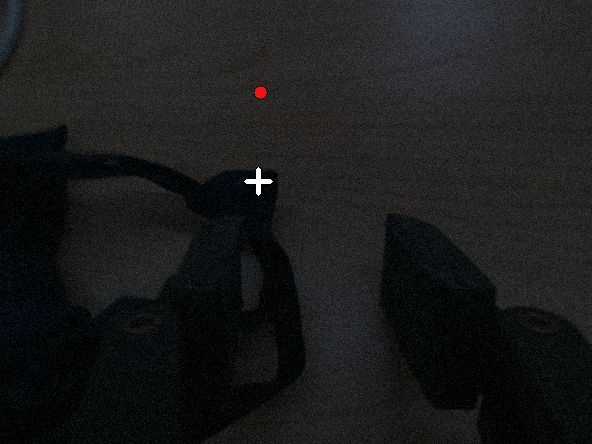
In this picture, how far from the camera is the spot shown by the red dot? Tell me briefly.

About 15.0cm.

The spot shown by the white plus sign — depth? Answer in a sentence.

The spot shown by the white plus sign sits about 9.9cm away.

